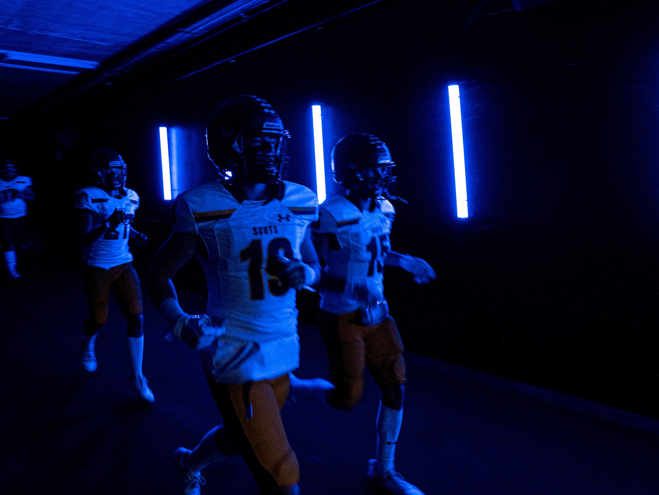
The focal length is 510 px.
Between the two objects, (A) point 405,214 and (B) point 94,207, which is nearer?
(B) point 94,207

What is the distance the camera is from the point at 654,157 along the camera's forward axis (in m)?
3.40

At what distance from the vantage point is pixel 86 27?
20.8 feet

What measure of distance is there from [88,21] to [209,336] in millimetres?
5982

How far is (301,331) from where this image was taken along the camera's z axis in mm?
5986

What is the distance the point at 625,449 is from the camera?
321cm

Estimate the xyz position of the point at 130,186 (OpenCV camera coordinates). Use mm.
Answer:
(-4013, -1235, 10112)

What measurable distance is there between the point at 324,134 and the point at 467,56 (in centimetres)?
186

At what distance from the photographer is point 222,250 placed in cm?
184

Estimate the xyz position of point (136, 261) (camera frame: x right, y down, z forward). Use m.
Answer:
(-3.94, 0.28, 10.23)

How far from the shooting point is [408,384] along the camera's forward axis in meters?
4.32

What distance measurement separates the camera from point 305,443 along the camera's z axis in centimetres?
333

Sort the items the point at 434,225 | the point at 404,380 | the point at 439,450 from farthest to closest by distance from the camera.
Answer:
the point at 434,225 → the point at 439,450 → the point at 404,380

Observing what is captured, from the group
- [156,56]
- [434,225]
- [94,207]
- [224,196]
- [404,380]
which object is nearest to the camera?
[224,196]

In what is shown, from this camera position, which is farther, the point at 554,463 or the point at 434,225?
the point at 434,225

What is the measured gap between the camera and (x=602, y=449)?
10.6 ft

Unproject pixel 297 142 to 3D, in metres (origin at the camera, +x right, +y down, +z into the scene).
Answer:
(-0.39, -1.25, 6.08)

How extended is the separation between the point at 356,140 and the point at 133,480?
7.56 ft

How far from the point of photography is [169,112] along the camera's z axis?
27.8ft

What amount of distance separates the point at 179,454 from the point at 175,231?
118 cm

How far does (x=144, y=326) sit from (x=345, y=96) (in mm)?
3792

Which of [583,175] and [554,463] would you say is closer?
[554,463]

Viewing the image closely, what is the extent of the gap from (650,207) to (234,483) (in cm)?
315
